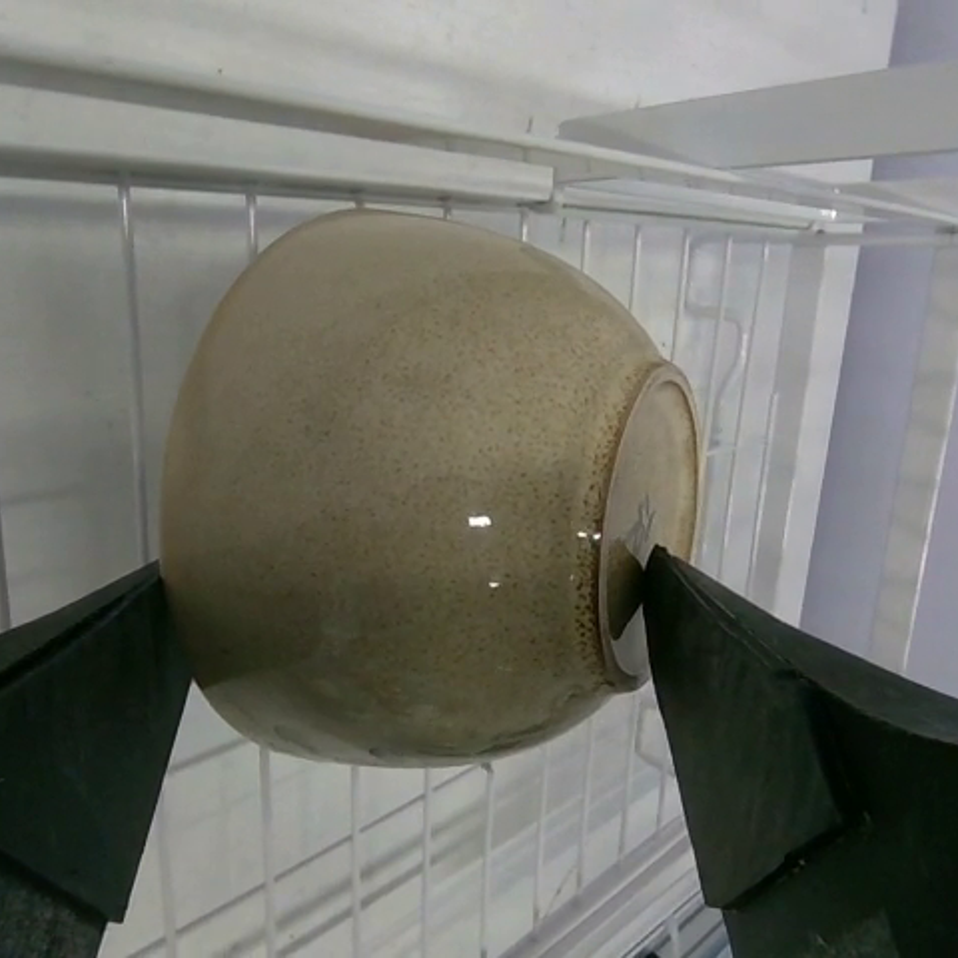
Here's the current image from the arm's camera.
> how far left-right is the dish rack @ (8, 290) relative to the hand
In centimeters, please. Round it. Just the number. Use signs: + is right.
-9
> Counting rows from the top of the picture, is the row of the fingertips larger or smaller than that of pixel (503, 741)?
smaller
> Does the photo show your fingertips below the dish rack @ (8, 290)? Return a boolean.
true
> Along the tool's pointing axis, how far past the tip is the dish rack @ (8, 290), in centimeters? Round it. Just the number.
6
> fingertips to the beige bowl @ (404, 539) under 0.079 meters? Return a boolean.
true
